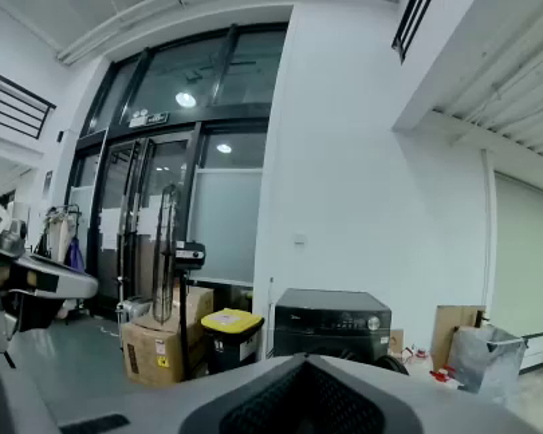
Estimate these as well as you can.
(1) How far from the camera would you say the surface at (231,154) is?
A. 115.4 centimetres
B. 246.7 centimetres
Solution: B.
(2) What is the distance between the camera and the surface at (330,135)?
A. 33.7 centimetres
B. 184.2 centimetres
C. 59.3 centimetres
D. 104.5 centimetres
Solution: B.
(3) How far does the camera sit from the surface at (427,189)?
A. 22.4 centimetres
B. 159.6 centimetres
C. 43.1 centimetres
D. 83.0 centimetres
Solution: B.
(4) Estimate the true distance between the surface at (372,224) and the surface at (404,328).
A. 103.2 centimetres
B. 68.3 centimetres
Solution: A.
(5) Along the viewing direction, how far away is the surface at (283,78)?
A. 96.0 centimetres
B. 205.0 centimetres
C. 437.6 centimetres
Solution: B.
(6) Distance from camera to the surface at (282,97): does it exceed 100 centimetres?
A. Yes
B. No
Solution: A.
